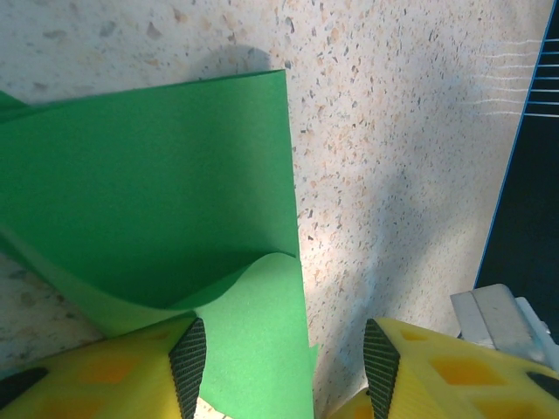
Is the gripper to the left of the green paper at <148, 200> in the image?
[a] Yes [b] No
b

